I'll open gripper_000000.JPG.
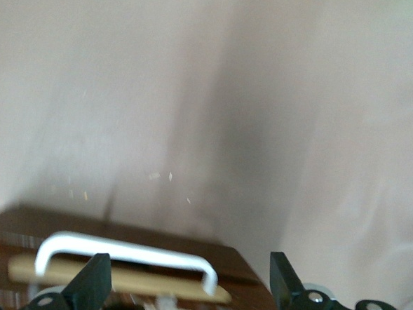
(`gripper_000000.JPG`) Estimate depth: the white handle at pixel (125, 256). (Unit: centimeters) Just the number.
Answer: 26.1
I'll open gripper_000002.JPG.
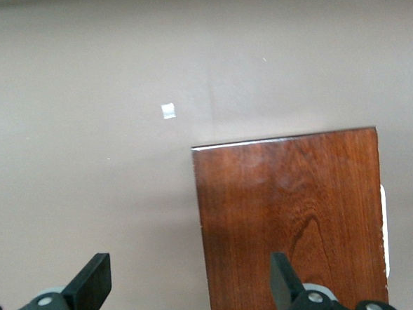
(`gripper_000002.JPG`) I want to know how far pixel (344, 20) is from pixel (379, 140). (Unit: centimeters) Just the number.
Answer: 26.1
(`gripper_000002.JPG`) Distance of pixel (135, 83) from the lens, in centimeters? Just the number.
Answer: 57.7
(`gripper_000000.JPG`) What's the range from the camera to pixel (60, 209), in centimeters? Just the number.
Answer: 38.0
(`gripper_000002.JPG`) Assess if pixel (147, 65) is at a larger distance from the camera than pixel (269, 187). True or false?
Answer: true
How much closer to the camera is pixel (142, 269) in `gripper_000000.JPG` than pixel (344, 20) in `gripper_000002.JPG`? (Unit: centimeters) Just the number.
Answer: 29.2
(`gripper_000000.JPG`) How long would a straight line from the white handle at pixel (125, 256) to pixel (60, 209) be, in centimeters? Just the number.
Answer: 17.6
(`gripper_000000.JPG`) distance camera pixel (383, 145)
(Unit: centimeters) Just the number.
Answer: 49.8
